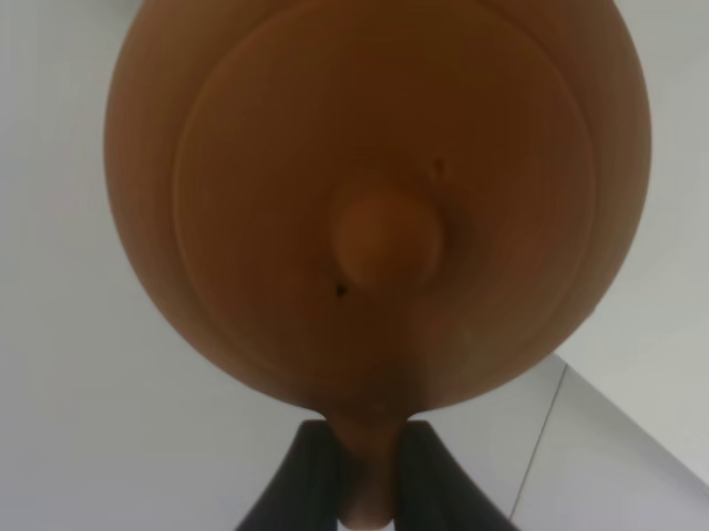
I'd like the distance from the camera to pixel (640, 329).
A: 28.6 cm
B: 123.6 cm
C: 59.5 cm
A

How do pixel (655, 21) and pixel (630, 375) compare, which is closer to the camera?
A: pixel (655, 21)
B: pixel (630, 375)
A

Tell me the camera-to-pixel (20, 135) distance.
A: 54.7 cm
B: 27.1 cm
B

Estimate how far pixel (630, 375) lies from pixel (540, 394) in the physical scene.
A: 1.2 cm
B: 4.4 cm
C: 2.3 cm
B

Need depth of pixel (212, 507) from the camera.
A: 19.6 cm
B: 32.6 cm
B

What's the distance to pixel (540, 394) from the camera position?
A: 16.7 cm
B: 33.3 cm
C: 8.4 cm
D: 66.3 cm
B

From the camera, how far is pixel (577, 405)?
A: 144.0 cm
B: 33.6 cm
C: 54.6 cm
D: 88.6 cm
B

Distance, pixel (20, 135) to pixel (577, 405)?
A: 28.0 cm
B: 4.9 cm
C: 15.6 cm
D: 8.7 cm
A

